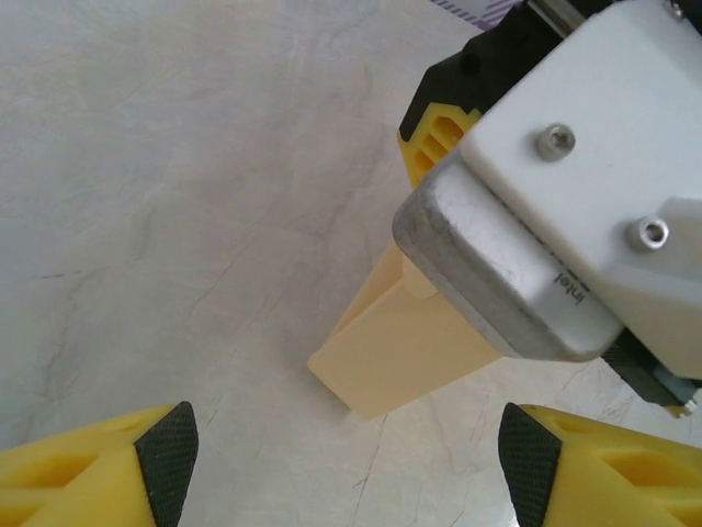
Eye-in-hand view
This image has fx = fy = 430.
From this vantage point, how far off is the point at (402, 124)?
Approx. 6.1 in

Is the point at (531, 418) in excess of 1 in from the lens?
Yes

Could you tell me how far apart the point at (452, 310) and the point at (415, 118) really are?
Approx. 2.6 in

Identify whichever of the point at (357, 244) and the point at (415, 118) lies farther from the camera.
The point at (357, 244)

Could you tell me how far apart the point at (514, 253) and the point at (357, 244) really are?
Approx. 9.1 in

What's the depth to the point at (452, 310)?
Approx. 5.7 in

